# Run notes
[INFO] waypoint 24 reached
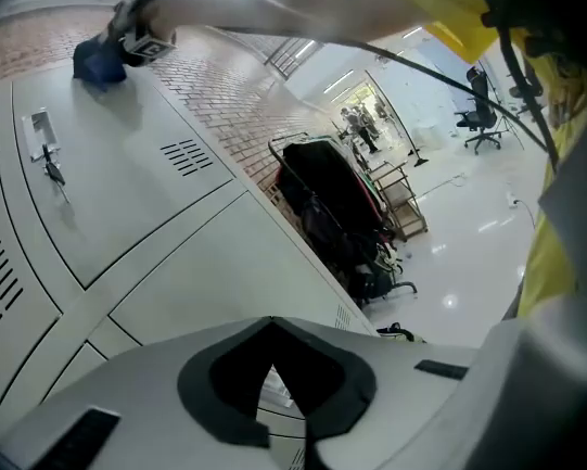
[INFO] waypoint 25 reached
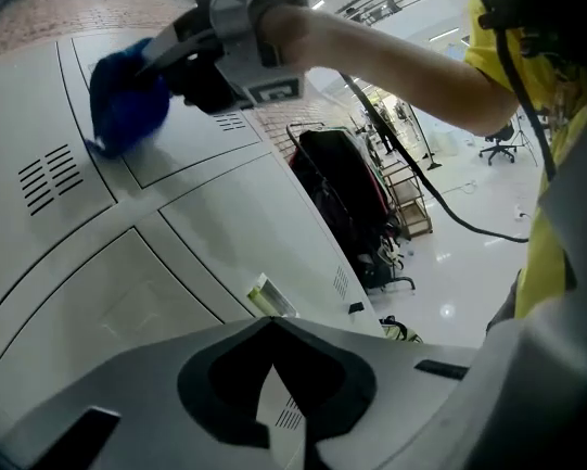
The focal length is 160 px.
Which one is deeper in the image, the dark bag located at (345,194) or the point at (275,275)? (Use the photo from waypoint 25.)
the dark bag located at (345,194)
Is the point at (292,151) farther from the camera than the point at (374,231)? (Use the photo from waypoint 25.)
yes
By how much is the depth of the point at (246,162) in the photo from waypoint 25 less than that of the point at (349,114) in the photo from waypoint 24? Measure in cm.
287.4 cm
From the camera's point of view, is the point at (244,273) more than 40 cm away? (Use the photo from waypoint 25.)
no
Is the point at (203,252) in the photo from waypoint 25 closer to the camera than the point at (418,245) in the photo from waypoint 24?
yes
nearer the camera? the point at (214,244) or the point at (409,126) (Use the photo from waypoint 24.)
the point at (214,244)
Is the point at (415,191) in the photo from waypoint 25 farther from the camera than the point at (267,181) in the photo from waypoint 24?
yes
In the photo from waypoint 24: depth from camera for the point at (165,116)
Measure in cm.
19.1 cm
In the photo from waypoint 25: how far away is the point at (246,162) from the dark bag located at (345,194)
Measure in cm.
94.9 cm
